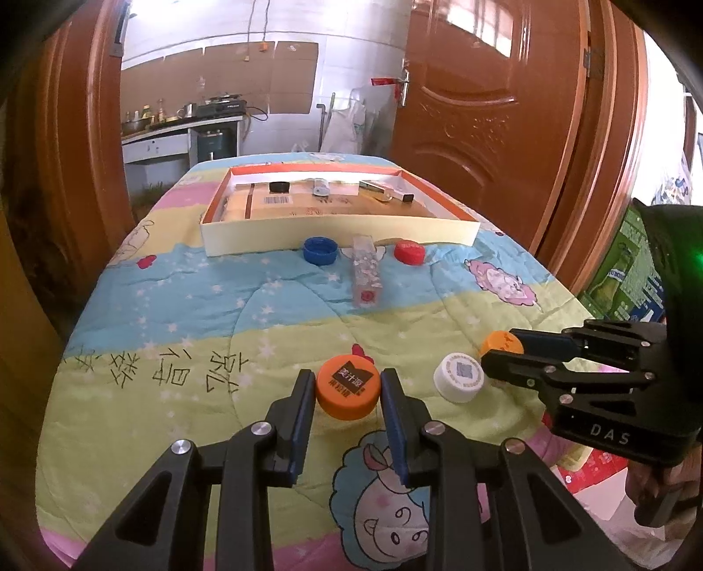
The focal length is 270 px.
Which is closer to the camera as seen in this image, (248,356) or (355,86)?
(248,356)

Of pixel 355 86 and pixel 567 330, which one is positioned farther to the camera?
pixel 355 86

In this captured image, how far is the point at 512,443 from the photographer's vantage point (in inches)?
2.54

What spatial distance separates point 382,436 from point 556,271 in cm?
66.3

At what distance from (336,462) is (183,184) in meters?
0.514

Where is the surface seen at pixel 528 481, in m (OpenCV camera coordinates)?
(0.049, 0.048, 0.050)

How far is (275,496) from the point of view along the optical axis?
0.094 m

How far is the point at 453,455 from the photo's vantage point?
6.4 cm

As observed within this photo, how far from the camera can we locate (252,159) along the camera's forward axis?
1.857ft

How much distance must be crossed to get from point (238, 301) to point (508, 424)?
19.7 centimetres

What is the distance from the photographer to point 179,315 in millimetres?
164

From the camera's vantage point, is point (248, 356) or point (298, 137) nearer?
point (248, 356)

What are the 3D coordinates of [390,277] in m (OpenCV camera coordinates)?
(0.035, -0.025, 0.225)

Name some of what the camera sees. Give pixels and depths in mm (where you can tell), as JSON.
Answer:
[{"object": "red cap", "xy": [410, 252], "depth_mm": 244}, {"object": "black cap", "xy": [279, 187], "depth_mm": 345}, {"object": "clear rectangular case", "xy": [366, 272]}, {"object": "QR code", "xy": [465, 370], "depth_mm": 145}, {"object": "blue cap", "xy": [321, 251], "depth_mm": 239}, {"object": "dark label", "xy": [347, 389], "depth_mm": 113}]

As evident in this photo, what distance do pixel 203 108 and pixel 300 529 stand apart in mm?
1881

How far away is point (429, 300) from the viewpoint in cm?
20.9

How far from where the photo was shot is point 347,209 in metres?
0.319

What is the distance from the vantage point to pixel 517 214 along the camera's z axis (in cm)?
57.6
